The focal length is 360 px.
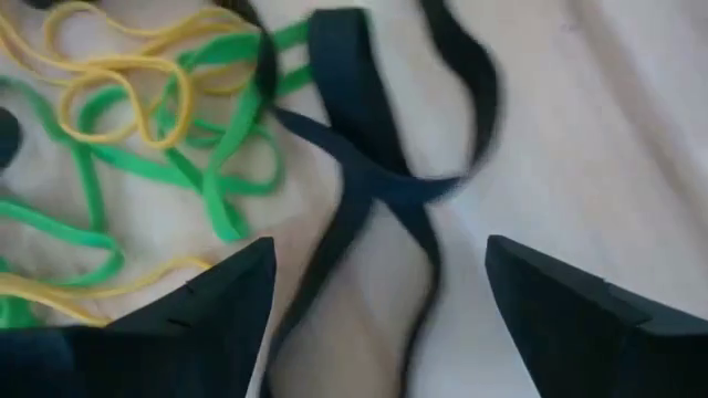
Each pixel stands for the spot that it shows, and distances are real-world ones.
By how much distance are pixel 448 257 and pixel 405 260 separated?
1.5cm

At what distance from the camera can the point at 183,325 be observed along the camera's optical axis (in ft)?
0.192

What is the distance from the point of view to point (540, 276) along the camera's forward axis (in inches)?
3.21

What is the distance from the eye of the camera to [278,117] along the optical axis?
12.5 cm

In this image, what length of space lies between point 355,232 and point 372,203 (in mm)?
11

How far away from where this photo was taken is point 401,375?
0.116m

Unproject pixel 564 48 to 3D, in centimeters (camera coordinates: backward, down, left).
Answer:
(-13.2, -5.5, -7.8)

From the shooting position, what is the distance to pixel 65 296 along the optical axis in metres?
0.118

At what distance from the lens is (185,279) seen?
0.396 feet

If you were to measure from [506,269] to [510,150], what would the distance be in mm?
50

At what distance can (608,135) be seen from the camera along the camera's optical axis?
0.419 ft

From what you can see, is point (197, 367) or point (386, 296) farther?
point (386, 296)

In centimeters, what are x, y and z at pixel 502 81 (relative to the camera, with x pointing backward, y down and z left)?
(-13.0, -4.2, -5.4)

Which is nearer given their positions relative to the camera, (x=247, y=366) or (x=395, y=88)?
(x=247, y=366)

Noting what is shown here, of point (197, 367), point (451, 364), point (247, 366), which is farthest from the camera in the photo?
point (451, 364)

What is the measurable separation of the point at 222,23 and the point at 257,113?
1.51 inches

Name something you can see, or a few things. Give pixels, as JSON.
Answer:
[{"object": "black band", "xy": [376, 189]}]

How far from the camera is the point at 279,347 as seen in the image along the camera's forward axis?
0.384ft
